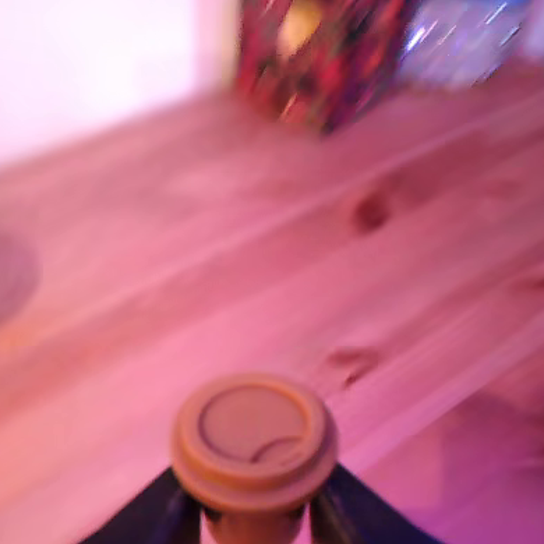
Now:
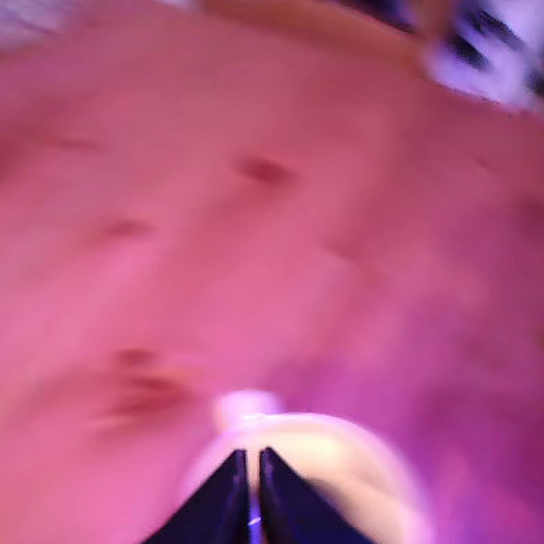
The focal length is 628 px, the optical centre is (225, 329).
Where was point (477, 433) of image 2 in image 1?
out of view
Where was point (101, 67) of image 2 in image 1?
[524, 127]
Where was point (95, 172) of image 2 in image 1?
[519, 221]
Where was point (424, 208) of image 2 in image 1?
out of view
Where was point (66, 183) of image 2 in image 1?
[490, 223]
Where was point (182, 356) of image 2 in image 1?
out of view
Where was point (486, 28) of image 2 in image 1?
out of view
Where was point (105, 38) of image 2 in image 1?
[528, 101]
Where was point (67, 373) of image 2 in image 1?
[493, 400]
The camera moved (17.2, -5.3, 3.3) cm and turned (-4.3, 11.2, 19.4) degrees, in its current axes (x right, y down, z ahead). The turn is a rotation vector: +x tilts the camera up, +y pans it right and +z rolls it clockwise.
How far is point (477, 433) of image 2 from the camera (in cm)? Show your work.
Same point in image 1: out of view, so can't triangulate
Depth ≈ 32.6 cm
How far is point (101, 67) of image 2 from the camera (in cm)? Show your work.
Same point in image 1: (524, 127)
Lens distortion: small
With the camera's turn undone = (524, 127) rotated by (4.3, -11.2, -19.4) degrees = (307, 22)
Disparity in x = 307 − 101 = 206 px
Pixels from centre = 307 − 225 = 82 px
Depth = (focal length × move right − pixels from centre × move ahead) / disparity = (628 × 17.2 − 82 × 3.3) / 206 = (10801.6 − 270.6) / 206 = 10531 / 206 = 51.1 cm
